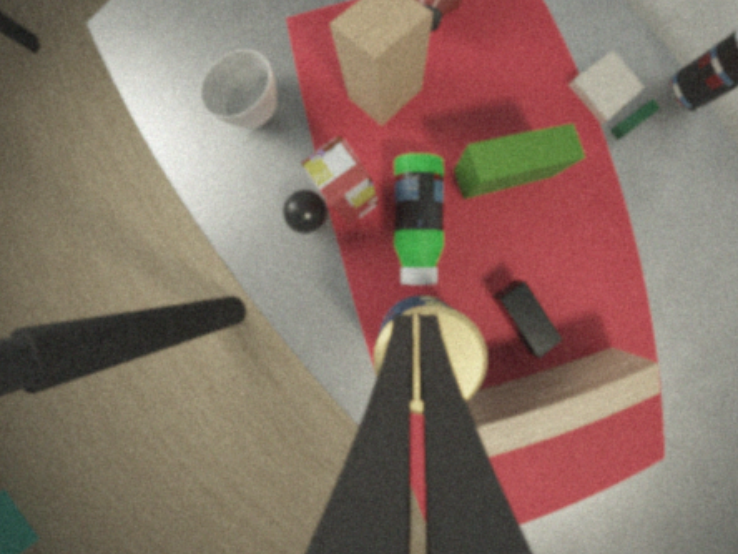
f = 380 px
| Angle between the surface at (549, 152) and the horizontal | 0 deg |
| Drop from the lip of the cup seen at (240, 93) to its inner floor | 0.044 m |
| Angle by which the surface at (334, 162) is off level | 0 deg |
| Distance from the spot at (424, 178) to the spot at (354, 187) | 0.083 m |
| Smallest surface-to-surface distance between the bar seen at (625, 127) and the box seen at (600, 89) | 0.010 m |
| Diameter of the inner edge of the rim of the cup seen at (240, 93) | 0.069 m |
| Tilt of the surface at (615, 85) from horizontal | 0 deg |
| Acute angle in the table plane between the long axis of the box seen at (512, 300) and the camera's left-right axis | 55 deg |
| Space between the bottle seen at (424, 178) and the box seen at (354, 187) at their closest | 0.015 m |
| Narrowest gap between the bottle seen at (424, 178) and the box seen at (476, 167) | 0.013 m |
